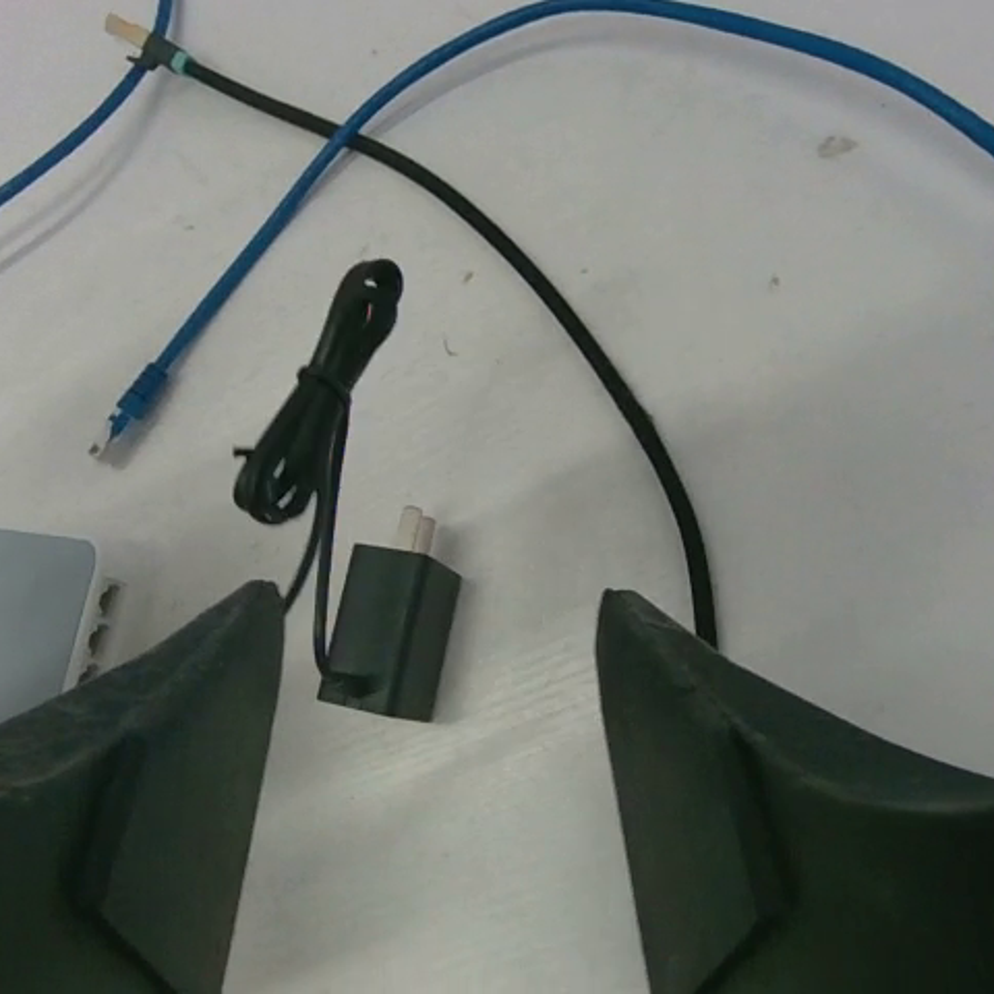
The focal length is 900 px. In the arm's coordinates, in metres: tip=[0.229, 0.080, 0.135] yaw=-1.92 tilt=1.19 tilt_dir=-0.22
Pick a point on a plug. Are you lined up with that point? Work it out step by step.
Plug: pixel (398, 599)
Going straight down, the gripper lands at: (584, 680)
Offset right in the image: about -0.053 m
Offset up in the image: about 0.024 m
Image right, in the arm's axes = (cos(yaw), sin(yaw)) = (cos(-1.92), sin(-1.92)) = (-0.342, -0.940)
Image up, in the arm's axes = (-sin(yaw), cos(yaw)) = (0.940, -0.342)
Move = offset right * image right + offset up * image up = -0.053 * (-0.342, -0.940) + 0.024 * (0.940, -0.342) = (0.041, 0.042) m
New position = tip + move = (0.229, 0.080) + (0.041, 0.042) = (0.270, 0.122) m
Distance to move = sqrt(0.041^2 + 0.042^2) = 0.059 m
Lined up (within 0.02 m)? 0.059 >= 0.02, so no
